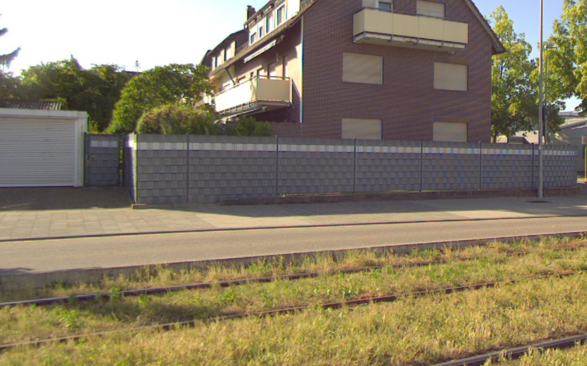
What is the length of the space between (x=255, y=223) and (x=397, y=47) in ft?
50.6

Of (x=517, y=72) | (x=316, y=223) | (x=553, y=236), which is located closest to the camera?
(x=553, y=236)

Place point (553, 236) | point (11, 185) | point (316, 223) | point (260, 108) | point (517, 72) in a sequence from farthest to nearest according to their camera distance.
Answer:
point (517, 72) > point (260, 108) > point (11, 185) > point (316, 223) > point (553, 236)

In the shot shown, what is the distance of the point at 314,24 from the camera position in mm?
24397

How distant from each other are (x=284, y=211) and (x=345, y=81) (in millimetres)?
11395

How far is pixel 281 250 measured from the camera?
27.2ft

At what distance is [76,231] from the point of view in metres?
11.7

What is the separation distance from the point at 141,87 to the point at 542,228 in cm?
2972

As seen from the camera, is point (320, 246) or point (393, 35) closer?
point (320, 246)

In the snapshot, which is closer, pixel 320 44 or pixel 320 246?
pixel 320 246

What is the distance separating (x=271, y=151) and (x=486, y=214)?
6.45 m

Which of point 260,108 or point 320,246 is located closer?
point 320,246

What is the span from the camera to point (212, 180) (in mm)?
16786

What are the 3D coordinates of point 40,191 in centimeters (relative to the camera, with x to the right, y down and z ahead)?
(-704, 19, 1804)

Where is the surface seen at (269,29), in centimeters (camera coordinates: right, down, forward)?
(-107, -703, 2775)

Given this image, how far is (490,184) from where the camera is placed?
20.1 m

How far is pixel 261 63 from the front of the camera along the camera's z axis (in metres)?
29.8

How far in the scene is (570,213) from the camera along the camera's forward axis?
50.2 feet

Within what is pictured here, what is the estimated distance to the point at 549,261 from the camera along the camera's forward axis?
7.75 m

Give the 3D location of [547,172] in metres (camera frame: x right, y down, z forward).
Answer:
(9.98, -0.37, 21.49)

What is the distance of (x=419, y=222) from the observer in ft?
42.4

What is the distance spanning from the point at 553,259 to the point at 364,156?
11.0 metres

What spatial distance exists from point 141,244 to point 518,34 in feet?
149
